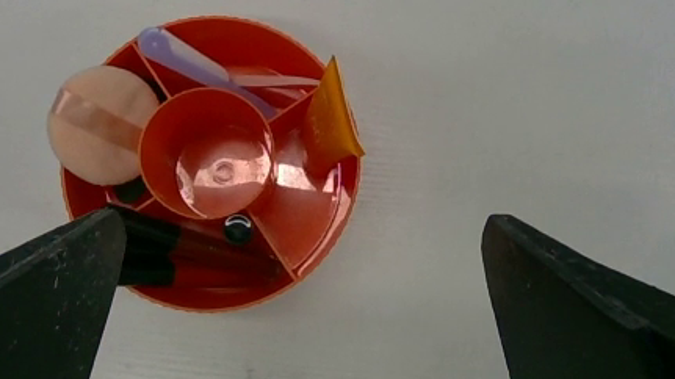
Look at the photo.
If I exchange the positions of the pale pink puff and the orange tube, which way does the pale pink puff travel in this photo, left or right?
Answer: Right.
Name the side of the orange tube where the pale pink puff is, right or left.
Answer: Left.
